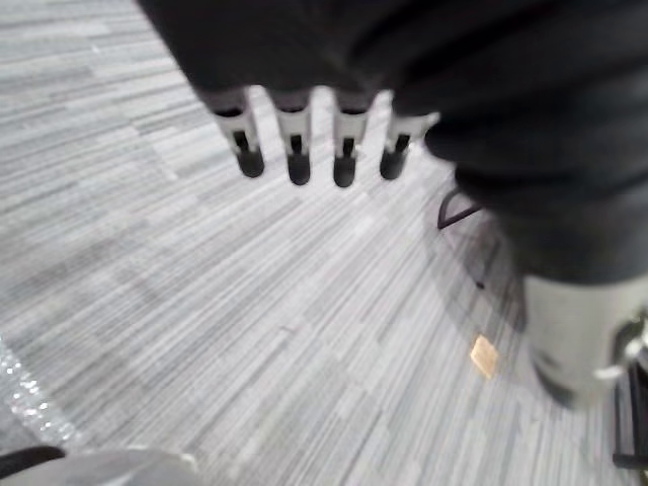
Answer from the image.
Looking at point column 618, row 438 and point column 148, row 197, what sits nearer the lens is point column 148, row 197.
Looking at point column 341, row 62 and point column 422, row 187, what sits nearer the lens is point column 341, row 62.
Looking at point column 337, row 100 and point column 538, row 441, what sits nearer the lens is point column 337, row 100.
